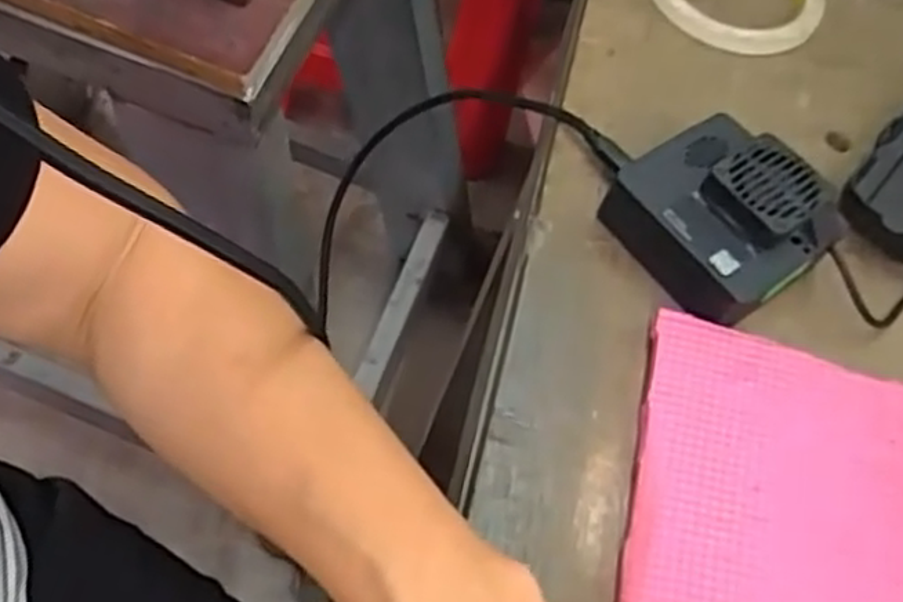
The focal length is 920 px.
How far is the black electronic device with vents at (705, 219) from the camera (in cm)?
40.7
